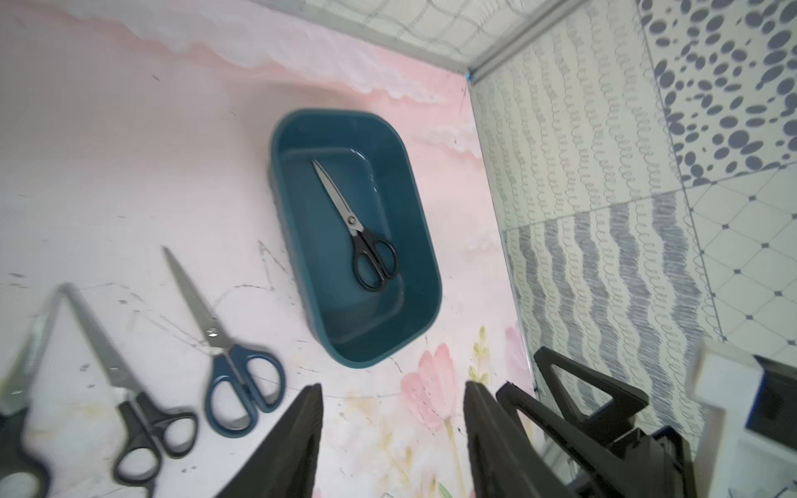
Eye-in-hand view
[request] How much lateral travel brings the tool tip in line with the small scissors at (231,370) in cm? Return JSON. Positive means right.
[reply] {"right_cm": -14.6}
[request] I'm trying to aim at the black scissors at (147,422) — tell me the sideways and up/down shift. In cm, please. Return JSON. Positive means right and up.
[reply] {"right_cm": -18.8, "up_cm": -12.5}
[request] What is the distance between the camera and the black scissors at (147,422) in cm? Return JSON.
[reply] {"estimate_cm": 21.4}
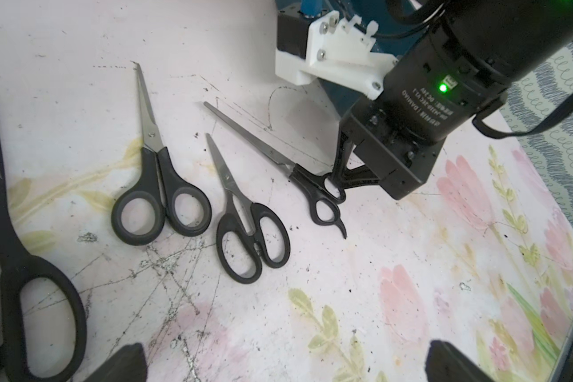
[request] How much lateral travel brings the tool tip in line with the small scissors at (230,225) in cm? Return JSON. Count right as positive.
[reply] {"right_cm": -4.2}
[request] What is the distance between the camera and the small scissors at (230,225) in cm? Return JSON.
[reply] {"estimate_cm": 22.7}
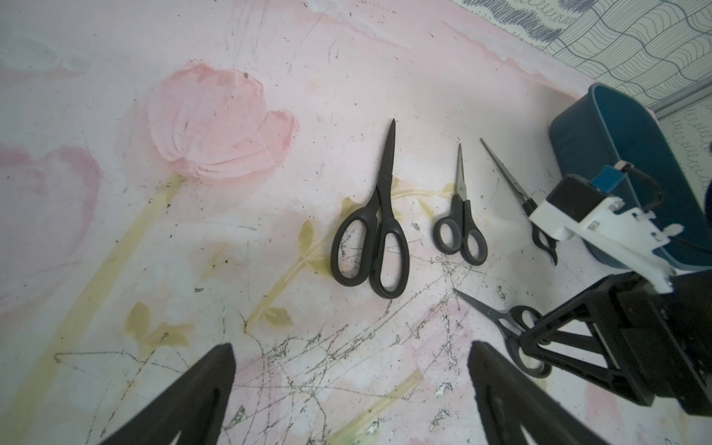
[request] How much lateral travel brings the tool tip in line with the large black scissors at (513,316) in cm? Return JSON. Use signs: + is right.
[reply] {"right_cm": 15.9}
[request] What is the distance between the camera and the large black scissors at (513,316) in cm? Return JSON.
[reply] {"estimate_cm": 24.6}
